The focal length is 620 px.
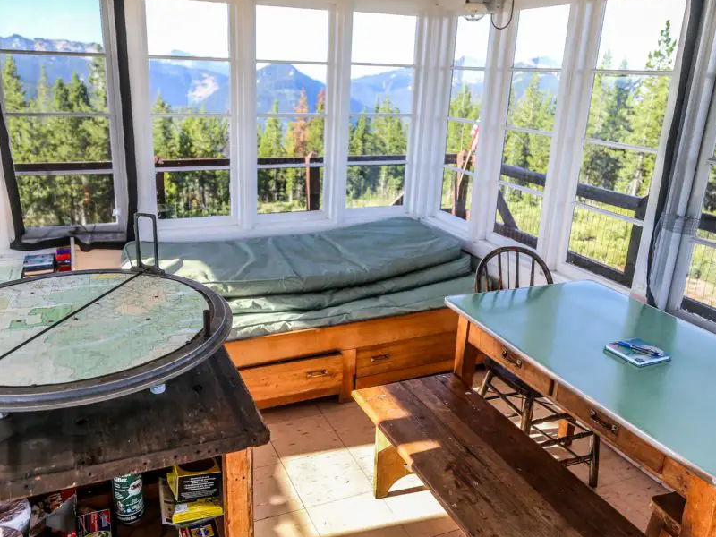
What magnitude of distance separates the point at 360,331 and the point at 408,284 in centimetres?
54

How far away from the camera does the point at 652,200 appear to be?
2.97m

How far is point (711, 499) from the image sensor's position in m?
1.66

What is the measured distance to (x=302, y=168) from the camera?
173 inches

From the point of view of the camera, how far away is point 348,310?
3370mm

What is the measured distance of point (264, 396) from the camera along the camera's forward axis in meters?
3.19

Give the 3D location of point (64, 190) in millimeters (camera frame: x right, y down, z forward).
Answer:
(-1760, -470, 3702)

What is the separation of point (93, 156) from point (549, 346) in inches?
114

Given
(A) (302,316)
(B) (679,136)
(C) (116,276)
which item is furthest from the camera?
(A) (302,316)

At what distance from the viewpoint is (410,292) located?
3.68m

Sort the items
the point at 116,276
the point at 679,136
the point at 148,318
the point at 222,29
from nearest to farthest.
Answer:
the point at 148,318 < the point at 116,276 < the point at 679,136 < the point at 222,29

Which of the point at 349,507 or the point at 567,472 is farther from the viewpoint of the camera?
the point at 349,507

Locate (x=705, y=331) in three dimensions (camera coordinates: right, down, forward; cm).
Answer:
(134, 24, 243)

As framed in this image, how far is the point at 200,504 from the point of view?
5.73ft

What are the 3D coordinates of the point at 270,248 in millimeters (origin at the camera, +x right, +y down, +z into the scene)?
(-558, -128, 3964)

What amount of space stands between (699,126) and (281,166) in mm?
2548

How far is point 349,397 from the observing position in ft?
11.3

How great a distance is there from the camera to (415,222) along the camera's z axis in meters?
4.56

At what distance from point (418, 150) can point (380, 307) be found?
5.59ft

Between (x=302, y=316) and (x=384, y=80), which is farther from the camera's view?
(x=384, y=80)

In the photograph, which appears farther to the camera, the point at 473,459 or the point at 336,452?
the point at 336,452

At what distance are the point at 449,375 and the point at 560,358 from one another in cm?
67

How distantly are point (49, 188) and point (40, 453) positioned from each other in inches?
105
